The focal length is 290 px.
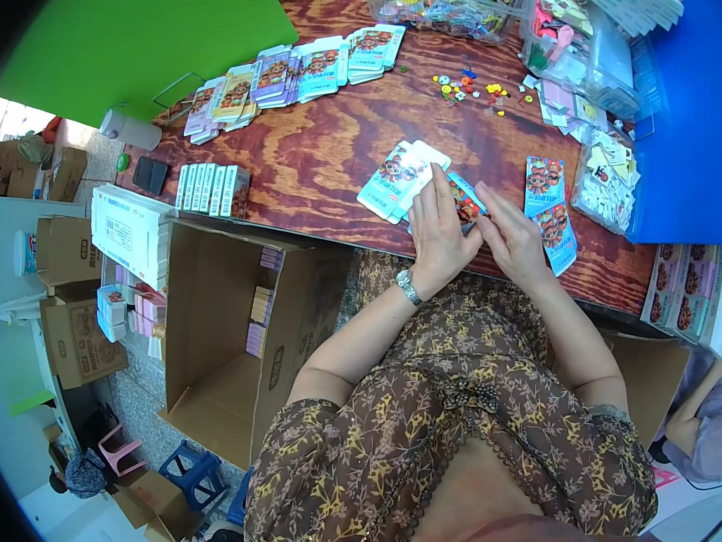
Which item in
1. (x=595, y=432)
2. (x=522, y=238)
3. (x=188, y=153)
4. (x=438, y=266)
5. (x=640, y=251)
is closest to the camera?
(x=595, y=432)

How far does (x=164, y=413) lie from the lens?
0.576 metres

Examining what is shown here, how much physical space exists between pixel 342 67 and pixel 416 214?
359 millimetres

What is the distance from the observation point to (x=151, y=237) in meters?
0.529

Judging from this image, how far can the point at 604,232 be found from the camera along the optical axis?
0.396 metres

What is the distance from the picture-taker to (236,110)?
0.485 metres

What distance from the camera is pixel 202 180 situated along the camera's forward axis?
1.516 feet

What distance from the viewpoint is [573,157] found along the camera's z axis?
40.6 centimetres

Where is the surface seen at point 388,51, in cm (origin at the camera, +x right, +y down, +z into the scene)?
(4.2, -43.2, 43.5)

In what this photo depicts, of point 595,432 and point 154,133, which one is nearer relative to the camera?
point 595,432

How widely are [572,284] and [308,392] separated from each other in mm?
482

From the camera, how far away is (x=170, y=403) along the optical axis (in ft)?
1.959

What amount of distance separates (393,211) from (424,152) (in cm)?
11.6

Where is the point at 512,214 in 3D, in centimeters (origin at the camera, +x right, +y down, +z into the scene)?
(17.5, -6.7, 29.5)

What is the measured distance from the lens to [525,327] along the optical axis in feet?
1.466

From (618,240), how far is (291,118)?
70.6cm

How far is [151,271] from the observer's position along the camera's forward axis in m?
0.550

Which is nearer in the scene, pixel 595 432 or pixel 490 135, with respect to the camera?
pixel 595 432

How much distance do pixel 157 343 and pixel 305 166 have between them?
60.0 cm

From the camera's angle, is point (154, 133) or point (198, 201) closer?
point (198, 201)

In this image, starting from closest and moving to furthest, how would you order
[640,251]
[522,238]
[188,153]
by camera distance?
[522,238] < [640,251] < [188,153]

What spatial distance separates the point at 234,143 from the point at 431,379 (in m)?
0.570

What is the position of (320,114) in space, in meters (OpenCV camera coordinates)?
(-0.084, -0.298, 0.481)
